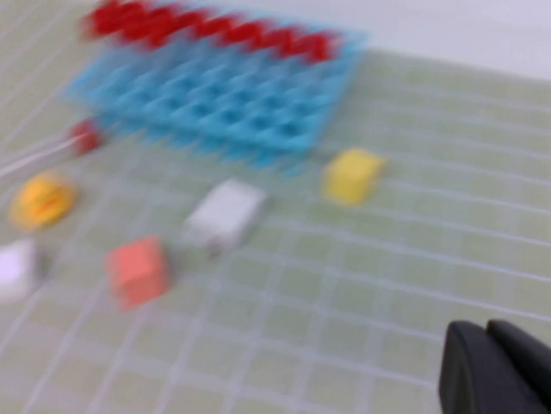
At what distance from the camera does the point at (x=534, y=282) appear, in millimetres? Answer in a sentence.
Measured from the camera, the point at (x=534, y=282) is 476 millimetres away.
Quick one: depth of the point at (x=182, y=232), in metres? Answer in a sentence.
The point at (x=182, y=232) has a depth from the camera of 0.515 metres.
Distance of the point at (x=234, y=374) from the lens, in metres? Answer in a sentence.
The point at (x=234, y=374) is at a depth of 0.420 metres.
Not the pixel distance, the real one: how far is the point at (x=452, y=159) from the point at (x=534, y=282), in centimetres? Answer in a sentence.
The estimated distance from the point at (x=534, y=282) to the point at (x=452, y=159) is 16.7 centimetres.
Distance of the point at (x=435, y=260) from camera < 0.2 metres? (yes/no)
no
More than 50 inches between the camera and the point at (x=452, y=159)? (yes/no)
no
